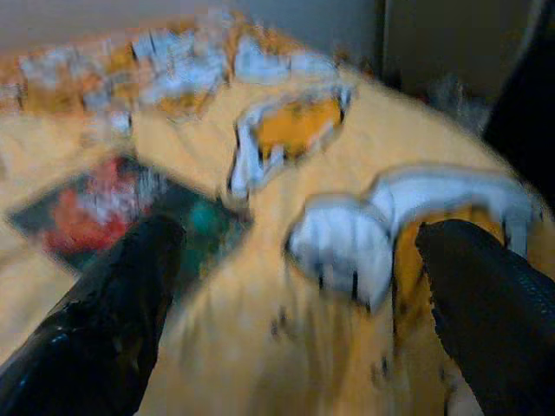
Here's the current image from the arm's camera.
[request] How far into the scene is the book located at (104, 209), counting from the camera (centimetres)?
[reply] It's 33.8 centimetres away.
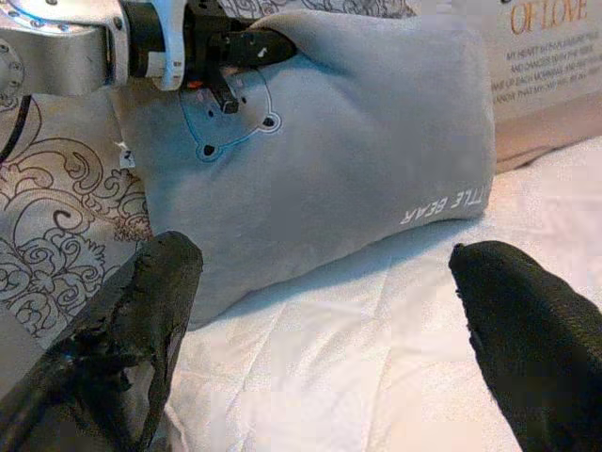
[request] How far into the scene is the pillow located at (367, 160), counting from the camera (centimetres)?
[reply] It's 33.5 centimetres away.
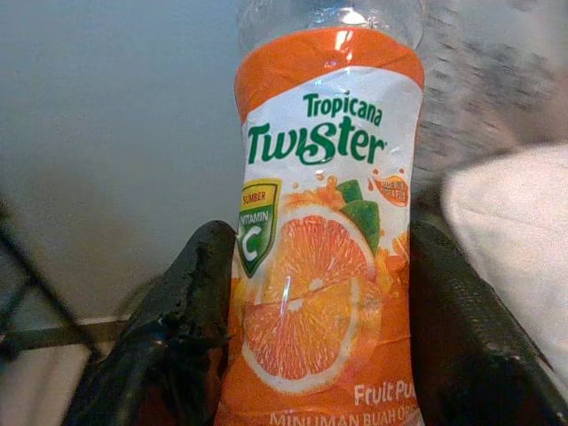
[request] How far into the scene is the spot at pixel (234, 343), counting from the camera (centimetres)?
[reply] It's 7.5 centimetres away.
